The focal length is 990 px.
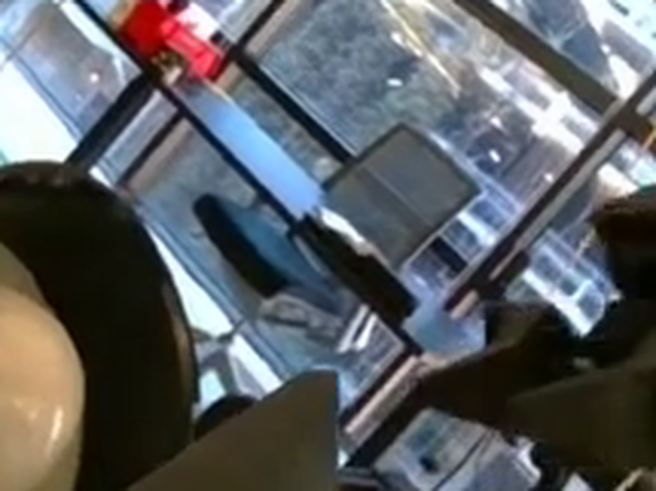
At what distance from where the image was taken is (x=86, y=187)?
10.19 inches

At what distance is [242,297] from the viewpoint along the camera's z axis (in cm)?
322.1

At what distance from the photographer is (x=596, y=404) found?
0.351m

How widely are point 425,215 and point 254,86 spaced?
4.480 feet

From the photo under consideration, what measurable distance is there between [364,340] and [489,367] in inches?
108.05

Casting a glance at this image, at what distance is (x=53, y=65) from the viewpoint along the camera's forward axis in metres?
4.658

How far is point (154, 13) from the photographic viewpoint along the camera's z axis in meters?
2.754

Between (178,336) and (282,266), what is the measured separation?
105.78 inches

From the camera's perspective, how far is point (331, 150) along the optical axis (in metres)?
4.084

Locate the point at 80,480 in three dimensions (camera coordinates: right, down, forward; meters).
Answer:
(-0.070, 0.067, 0.290)

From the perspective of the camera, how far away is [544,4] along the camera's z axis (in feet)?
12.378

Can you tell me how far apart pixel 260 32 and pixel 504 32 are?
3.672ft

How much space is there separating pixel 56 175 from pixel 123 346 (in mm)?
65

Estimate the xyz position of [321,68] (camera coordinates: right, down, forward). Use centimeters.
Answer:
(-1.7, -74.5, 419.1)

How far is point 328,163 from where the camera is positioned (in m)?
4.076

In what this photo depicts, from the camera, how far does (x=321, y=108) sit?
13.596 feet

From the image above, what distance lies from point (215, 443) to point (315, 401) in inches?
0.59

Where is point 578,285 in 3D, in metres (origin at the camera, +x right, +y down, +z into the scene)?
(0.906, 0.144, 3.502)
